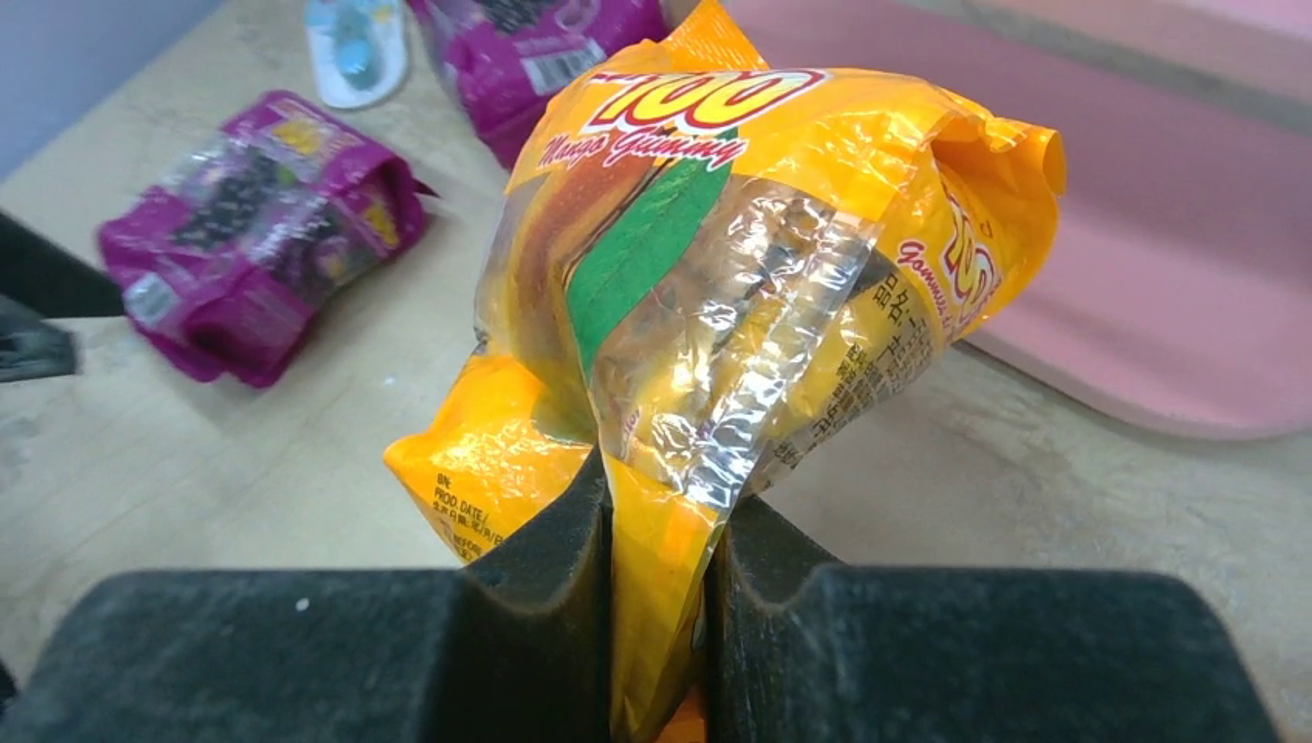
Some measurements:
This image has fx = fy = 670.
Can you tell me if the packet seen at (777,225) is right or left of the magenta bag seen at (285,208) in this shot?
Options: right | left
right
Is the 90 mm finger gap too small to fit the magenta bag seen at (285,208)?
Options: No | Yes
Yes
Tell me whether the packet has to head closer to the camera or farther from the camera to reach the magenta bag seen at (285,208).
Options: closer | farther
farther
